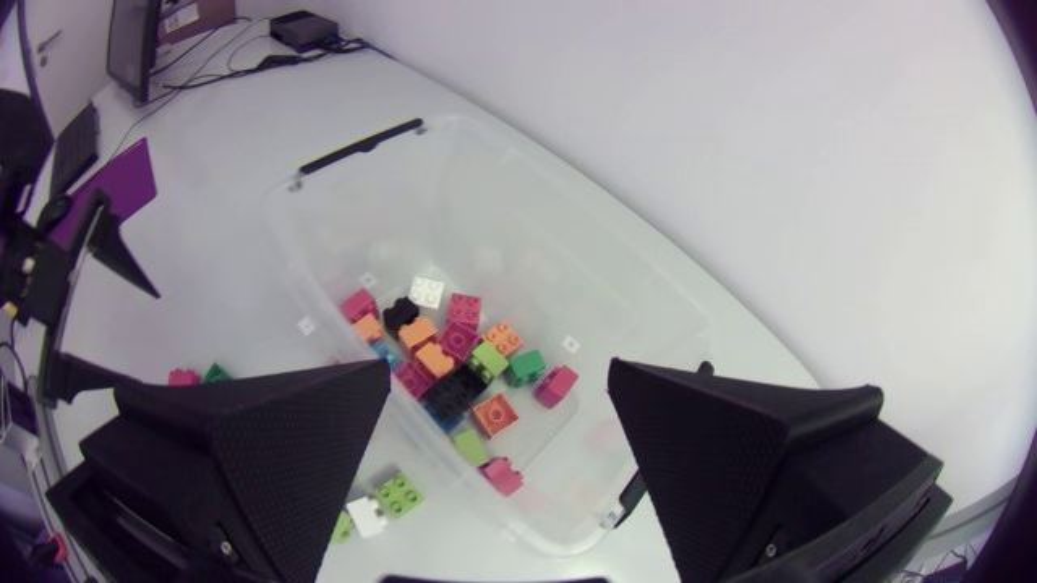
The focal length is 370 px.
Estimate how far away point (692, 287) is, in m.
0.488
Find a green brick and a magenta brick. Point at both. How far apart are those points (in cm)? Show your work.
Green brick: pixel (397, 494), depth ≈ 25.4 cm
Magenta brick: pixel (553, 389), depth ≈ 32.1 cm
Gap across the image ≈ 15.2 cm
Depth gap = 32.1 - 25.4 = 6.7 cm
Total distance = √(gap across the image² + depth gap²) = √(15.2² + 6.7²) = 16.6 cm
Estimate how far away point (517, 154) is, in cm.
27.8
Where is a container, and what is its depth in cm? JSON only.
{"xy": [456, 208], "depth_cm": 34.5}
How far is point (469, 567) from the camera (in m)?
0.242
